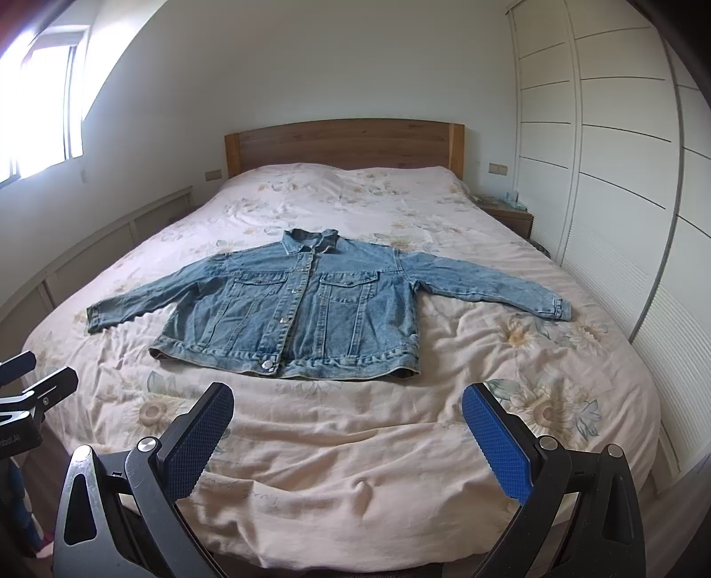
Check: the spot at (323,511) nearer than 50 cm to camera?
Yep.
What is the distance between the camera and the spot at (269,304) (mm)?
I'd estimate 509 mm.
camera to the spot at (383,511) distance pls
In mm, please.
Estimated at 195 mm.
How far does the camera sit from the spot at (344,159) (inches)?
Looks like 69.5 in.
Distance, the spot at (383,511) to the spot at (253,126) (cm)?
I get 225.3 cm.
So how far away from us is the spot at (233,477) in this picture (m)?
The depth is 0.232 m.
